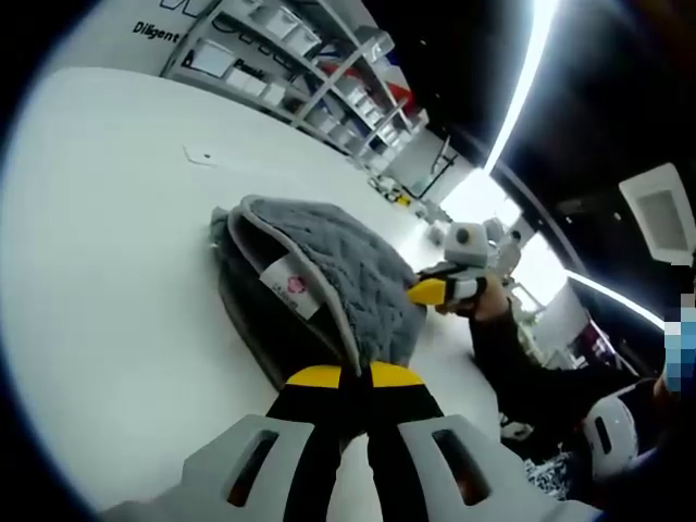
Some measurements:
Is the distance from the camera to the surface at 527,270 smaller than the distance from the camera to the surface at 194,385? -> No
Is the distance from the camera to the surface at 544,313 smaller than the distance from the camera to the surface at 385,98? -> No
Is the distance from the camera to the surface at 492,387 smaller than the distance from the camera to the surface at 455,392? -> No
how far away is the surface at 318,372 from the camera in this shot
I need it in centimetres. Digits only. -> 9.7
Let me check the distance from the surface at 385,98 to the surface at 492,387. I need it in centimetres. Digits only. -> 391.1
